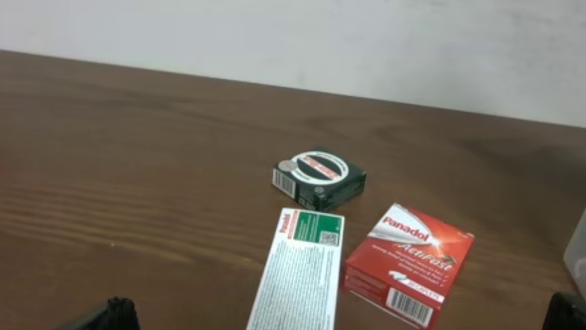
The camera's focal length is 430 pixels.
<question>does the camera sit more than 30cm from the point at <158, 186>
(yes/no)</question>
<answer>yes</answer>
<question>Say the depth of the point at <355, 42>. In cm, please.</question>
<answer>56.2cm</answer>
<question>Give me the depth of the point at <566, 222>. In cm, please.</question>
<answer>39.2cm</answer>
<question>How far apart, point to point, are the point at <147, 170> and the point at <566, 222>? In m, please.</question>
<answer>0.409m</answer>
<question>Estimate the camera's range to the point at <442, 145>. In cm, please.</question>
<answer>50.3cm</answer>
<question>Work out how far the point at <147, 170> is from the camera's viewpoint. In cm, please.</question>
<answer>42.1cm</answer>
